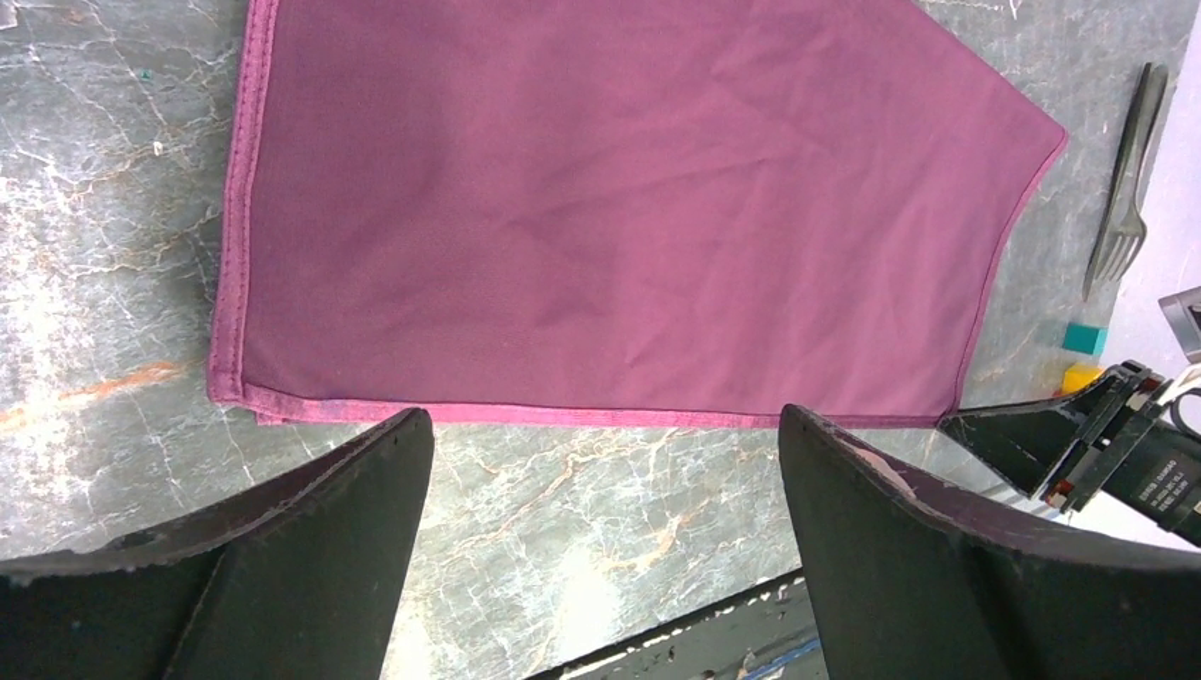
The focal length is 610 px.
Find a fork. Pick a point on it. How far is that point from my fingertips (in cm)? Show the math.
Where the fingertips would meet: at (602, 418), depth ≈ 14.9 cm
Fork: at (1123, 227), depth ≈ 58.4 cm
Ahead = object depth − fingertip depth = 58.4 − 14.9 = 43.5 cm
Right of the fingertips ≈ 49.7 cm
Down from the fingertips ≈ -12.9 cm
Straight-line distance = √(ahead² + right² + down²) = √(43.5² + 49.7² + (-12.9)²) = 67.3 cm
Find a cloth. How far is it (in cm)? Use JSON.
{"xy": [615, 211], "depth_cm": 25.7}
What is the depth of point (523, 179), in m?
0.231
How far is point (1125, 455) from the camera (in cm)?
36.8
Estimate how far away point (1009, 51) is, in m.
0.404
